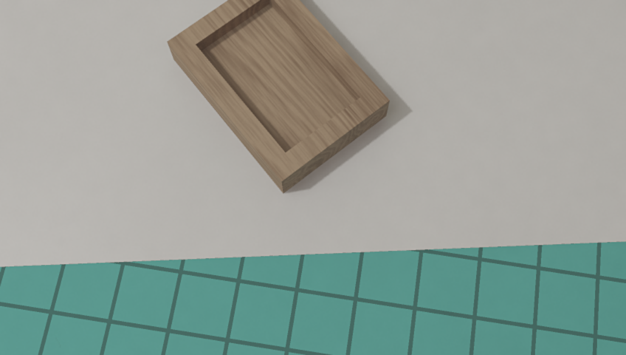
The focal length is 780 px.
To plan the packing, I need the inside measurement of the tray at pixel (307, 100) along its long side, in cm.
6.3
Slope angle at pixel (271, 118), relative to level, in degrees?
0
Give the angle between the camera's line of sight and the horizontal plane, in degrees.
72
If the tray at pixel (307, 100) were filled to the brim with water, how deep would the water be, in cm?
0.8
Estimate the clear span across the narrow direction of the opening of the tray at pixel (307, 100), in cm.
4.0
